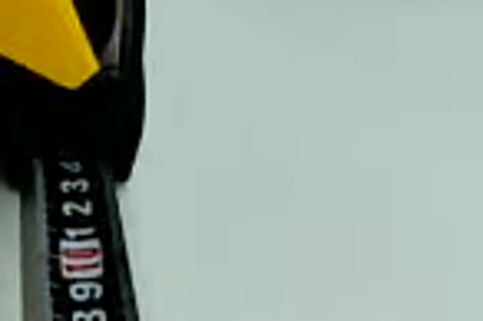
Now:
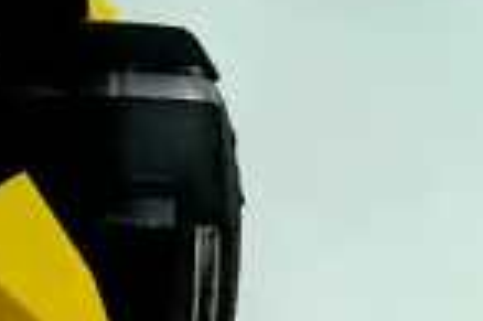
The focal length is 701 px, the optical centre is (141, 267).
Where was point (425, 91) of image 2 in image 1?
out of view
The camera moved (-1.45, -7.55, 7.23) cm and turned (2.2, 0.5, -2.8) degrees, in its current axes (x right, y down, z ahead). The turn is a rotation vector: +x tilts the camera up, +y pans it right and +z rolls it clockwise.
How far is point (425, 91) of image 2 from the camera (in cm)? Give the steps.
Same point in image 1: out of view, so can't triangulate
Depth by eye ≈ 31.2 cm
